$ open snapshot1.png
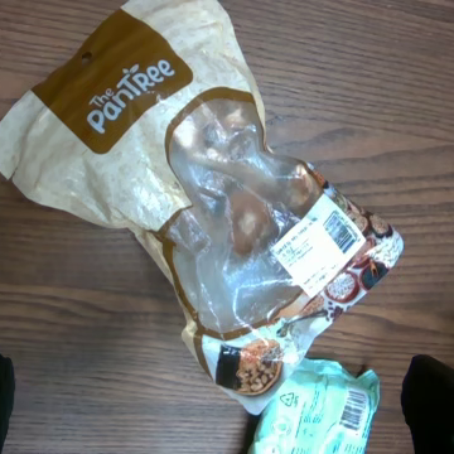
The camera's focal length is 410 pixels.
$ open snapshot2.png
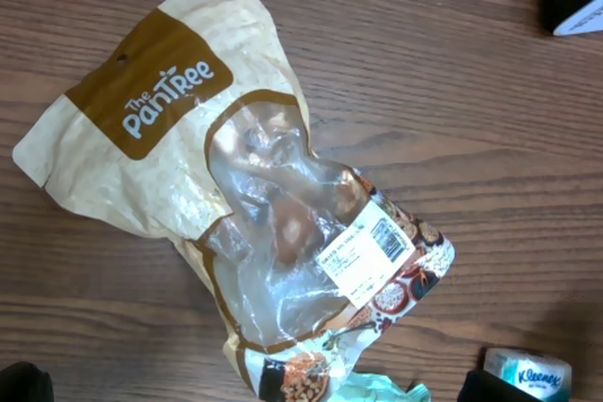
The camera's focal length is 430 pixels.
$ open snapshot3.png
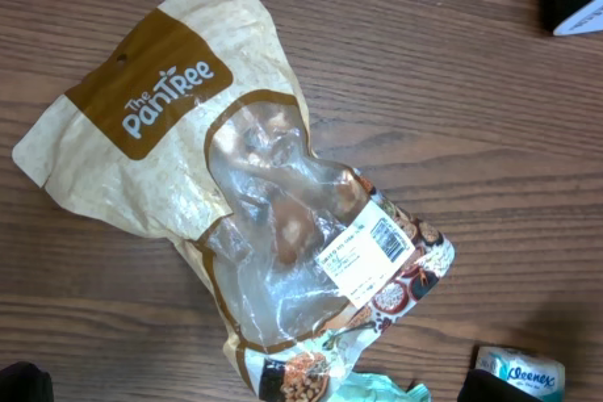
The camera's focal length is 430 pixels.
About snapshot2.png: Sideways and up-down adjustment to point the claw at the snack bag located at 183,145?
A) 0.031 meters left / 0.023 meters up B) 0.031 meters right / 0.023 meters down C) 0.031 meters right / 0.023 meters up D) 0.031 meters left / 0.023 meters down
A
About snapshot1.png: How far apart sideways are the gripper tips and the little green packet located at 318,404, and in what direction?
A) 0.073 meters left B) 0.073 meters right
B
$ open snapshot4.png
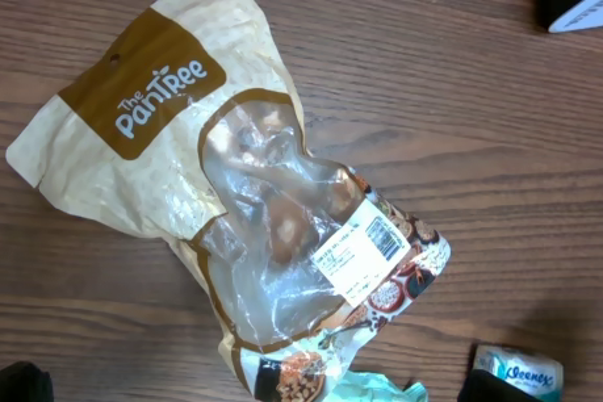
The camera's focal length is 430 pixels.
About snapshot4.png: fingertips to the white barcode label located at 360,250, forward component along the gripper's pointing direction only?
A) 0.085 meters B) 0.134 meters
B
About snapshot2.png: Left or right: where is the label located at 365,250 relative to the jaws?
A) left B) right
B
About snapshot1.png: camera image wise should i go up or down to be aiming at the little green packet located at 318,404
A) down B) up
A
